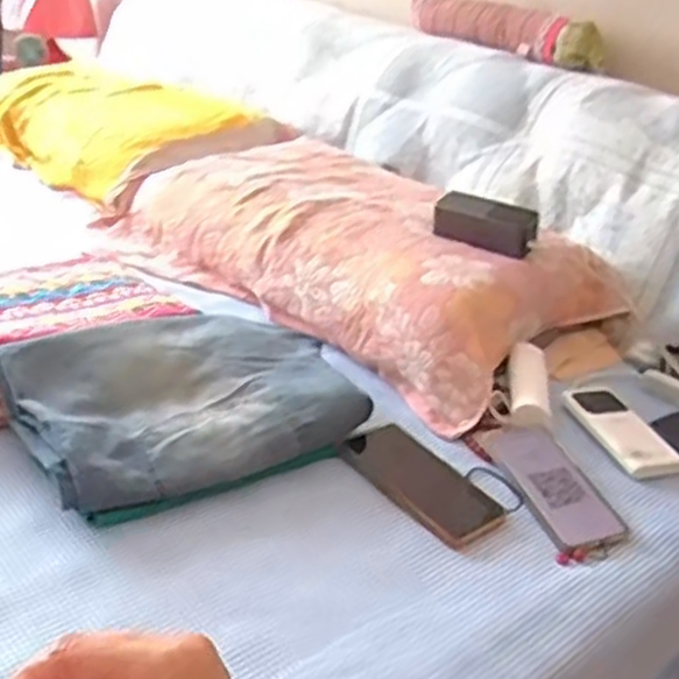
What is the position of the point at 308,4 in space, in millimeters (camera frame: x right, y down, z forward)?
(-66, -707, 1817)

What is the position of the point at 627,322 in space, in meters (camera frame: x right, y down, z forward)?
(0.378, -0.023, 1.125)

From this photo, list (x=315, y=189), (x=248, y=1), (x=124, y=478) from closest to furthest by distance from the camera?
(x=124, y=478)
(x=315, y=189)
(x=248, y=1)

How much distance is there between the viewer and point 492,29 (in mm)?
1500

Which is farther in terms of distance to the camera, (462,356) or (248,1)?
(248,1)

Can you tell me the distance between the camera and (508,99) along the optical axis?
1.348 m

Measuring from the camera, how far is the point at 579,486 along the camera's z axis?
2.795ft

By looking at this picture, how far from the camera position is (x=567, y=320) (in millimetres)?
1174

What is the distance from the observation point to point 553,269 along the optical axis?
1117 millimetres

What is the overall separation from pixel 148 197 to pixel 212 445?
64.4cm

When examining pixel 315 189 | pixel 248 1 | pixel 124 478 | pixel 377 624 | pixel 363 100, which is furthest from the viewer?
pixel 248 1

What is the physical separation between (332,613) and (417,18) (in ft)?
4.180

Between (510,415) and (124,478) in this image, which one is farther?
(510,415)

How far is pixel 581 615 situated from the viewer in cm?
72.9

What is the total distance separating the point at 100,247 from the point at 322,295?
411 millimetres

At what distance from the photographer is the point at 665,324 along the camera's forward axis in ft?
3.683

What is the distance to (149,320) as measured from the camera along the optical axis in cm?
92.8

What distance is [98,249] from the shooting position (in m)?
1.279

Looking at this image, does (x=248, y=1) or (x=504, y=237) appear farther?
(x=248, y=1)

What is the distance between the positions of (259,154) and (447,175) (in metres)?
0.304

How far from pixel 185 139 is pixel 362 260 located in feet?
1.736

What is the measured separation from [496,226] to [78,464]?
601 mm

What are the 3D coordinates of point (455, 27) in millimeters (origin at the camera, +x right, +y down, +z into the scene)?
(209, -560, 1547)
